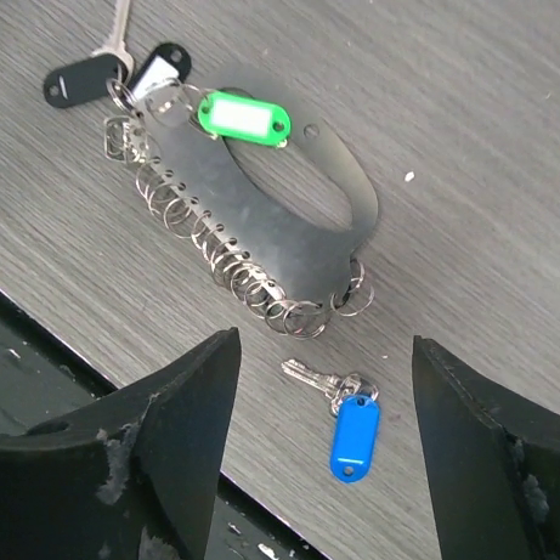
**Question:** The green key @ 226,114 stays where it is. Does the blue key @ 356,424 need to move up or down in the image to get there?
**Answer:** Up

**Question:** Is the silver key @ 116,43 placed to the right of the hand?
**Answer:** No

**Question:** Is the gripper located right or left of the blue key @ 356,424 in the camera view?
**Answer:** Left

